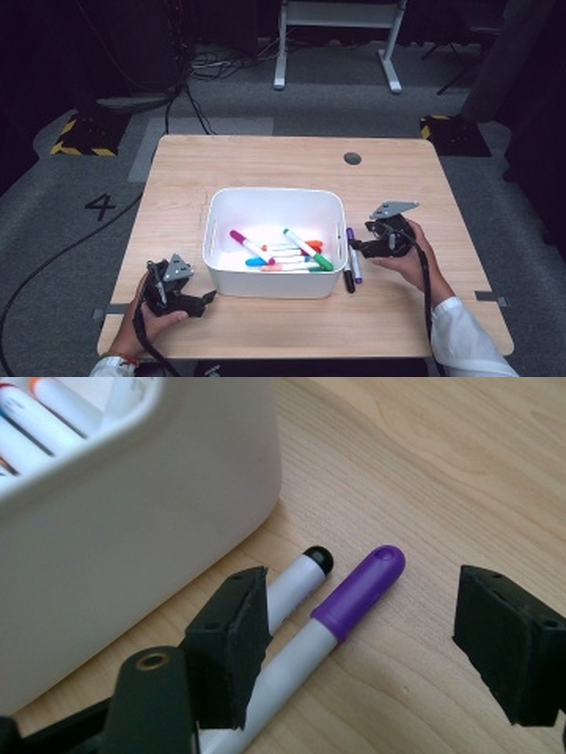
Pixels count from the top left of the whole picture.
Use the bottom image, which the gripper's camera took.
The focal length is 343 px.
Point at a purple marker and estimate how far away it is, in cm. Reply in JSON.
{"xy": [357, 591], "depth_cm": 13.8}
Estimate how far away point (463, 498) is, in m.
0.175
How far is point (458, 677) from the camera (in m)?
0.138
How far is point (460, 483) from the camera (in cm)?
18.0
